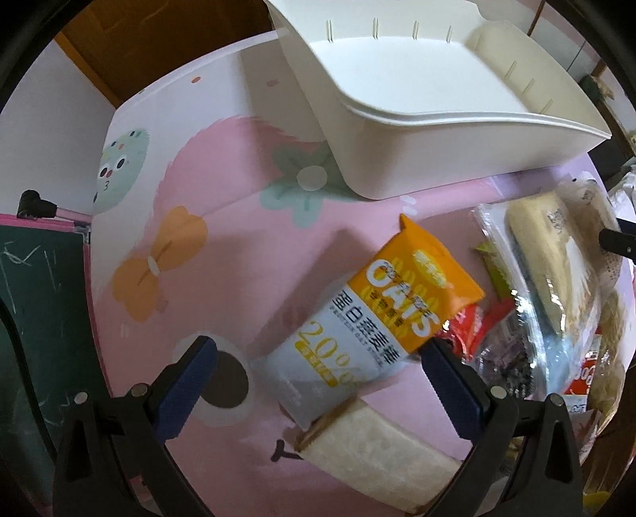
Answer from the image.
Q: What's the distance from my viewpoint to the white plastic bin at pixel (401, 100)?
A) 71 mm
B) 35 mm
A: A
Q: What is the depth value of the wrapped sandwich bread at pixel (377, 449)?
A) 60 mm
B) 121 mm
C) 15 mm
D) 29 mm
A: B
Q: Guess how far pixel (368, 137) is from the lens.
A) 187 mm
B) 86 mm
A: B
Q: Estimate the distance that separates pixel (381, 397) and the wrapped sandwich bread at pixel (377, 449).
A) 19 mm
B) 36 mm
A: B
